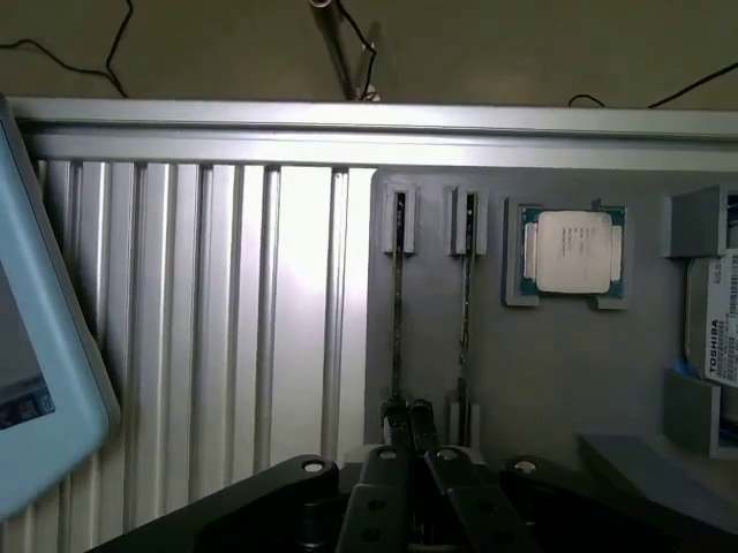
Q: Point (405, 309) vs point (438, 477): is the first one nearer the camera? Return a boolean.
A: False
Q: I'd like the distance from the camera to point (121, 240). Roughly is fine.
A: ~26 cm
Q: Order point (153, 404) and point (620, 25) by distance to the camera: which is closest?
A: Point (153, 404)
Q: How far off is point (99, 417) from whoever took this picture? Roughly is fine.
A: ~23 cm
